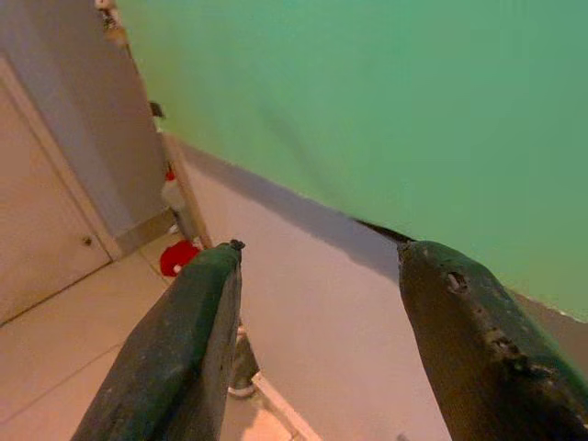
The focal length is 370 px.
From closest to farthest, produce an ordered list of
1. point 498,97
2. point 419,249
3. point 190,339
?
point 190,339 → point 419,249 → point 498,97

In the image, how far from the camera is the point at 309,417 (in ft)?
2.378

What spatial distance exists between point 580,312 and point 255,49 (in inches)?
9.63

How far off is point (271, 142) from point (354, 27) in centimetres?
12.5

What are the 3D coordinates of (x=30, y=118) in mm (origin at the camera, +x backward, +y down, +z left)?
(-1030, -279, 726)

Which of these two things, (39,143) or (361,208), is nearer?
(361,208)

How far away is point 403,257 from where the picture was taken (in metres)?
0.100

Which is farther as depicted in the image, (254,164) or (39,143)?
(39,143)

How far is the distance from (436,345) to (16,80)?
1.247 m

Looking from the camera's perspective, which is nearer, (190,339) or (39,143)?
(190,339)

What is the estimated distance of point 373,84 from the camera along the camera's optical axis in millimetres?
200

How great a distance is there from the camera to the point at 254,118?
0.302 metres

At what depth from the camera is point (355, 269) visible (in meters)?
0.326

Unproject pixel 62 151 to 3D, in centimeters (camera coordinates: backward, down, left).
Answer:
(-110.3, -20.0, 68.5)

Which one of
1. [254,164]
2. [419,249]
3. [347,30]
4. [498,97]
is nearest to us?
[419,249]

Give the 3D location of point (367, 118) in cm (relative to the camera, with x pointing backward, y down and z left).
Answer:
(-21.3, -5.7, -4.3)

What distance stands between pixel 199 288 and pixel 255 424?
35.55 inches

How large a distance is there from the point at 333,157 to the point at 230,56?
0.391 feet

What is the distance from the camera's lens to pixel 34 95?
101.8 cm

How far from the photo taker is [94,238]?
125.3 centimetres

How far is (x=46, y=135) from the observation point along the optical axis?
106.6cm

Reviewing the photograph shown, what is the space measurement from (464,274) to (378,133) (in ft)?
0.495

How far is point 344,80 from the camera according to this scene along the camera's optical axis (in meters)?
0.214
